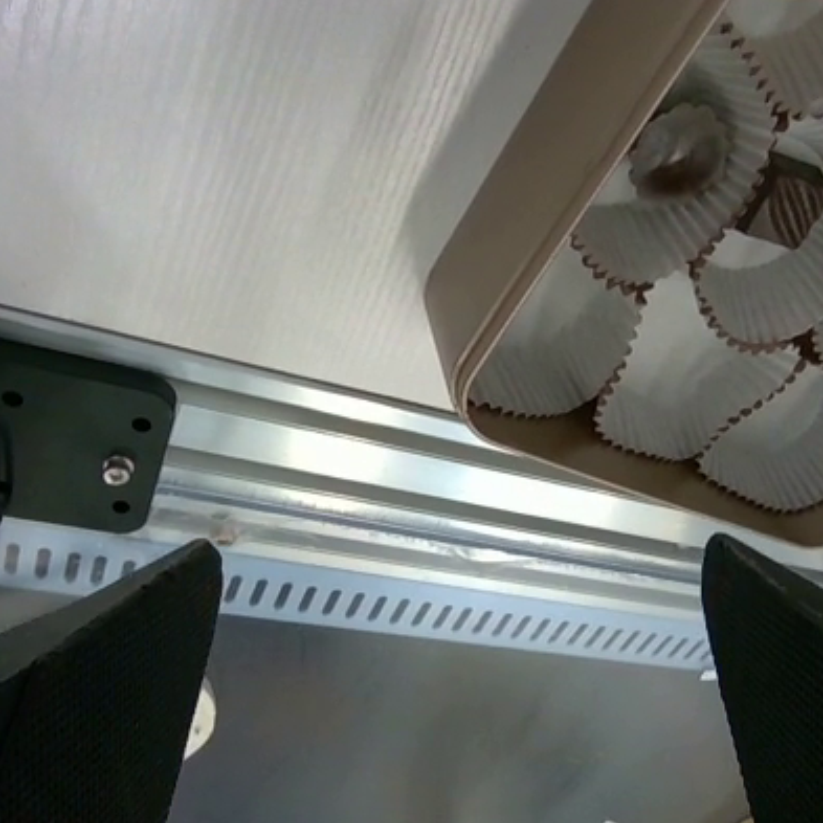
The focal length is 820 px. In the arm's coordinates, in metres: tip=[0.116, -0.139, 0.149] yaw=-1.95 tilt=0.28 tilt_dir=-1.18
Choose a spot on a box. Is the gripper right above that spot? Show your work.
Box: at (503, 287)
Where the gripper would land: (365, 226)
Error right in the picture ≈ 0.033 m
Error up in the picture ≈ 0.001 m
Picture right, in the arm's axes = (cos(yaw), sin(yaw)) = (cos(-1.95), sin(-1.95)) = (-0.370, -0.929)
Picture up, in the arm's axes = (-sin(yaw), cos(yaw)) = (0.929, -0.370)
Move = error right × picture right + error up × picture up = 0.033 × (-0.370, -0.929) + 0.001 × (0.929, -0.370) = (-0.011, -0.031) m
Goal = tip + move = (0.116, -0.139) + (-0.011, -0.031) = (0.105, -0.170) m
Length of the move = √((-0.011)² + (-0.031)²) = 0.033 m
Lined up (within 0.02 m)? 0.033 ≥ 0.02, so no
